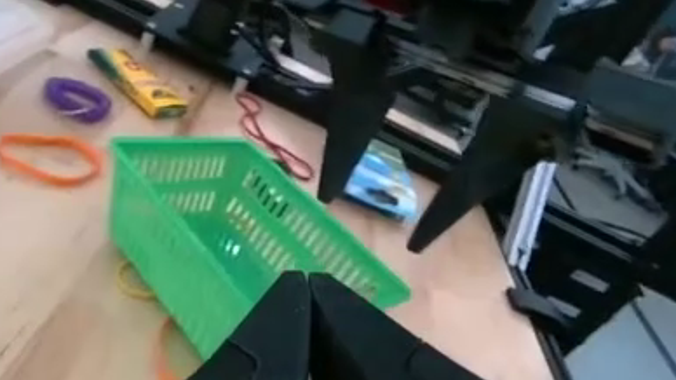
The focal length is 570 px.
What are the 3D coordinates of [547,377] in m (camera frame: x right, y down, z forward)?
(0.153, 0.139, 0.437)

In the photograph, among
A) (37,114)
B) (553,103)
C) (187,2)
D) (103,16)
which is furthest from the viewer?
(187,2)

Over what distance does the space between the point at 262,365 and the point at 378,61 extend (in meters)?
0.222

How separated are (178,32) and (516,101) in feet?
1.441

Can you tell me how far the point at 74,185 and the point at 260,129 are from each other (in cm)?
22.6

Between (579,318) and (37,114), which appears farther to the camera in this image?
(579,318)

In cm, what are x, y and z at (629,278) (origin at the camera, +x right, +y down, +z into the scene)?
(33.7, 10.4, 70.8)

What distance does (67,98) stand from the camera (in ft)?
1.337

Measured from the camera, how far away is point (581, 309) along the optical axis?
71.8cm

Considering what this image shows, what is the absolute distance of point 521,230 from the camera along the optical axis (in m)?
0.592

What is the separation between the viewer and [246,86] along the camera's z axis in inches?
23.34

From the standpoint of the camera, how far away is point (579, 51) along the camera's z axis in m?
0.590

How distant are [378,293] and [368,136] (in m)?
0.092

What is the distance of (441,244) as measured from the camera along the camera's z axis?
1.747 feet

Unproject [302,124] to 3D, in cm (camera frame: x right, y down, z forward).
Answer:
(-4.0, -6.9, 60.2)

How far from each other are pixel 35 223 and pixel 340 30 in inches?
7.71

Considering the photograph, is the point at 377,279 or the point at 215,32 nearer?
the point at 377,279

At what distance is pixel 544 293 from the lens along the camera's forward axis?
0.708 m

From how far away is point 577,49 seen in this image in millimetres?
590

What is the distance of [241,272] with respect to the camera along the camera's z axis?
0.353m

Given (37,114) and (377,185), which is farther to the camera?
(377,185)

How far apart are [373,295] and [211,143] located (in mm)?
133

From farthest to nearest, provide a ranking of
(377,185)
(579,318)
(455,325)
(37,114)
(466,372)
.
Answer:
(579,318)
(377,185)
(455,325)
(37,114)
(466,372)
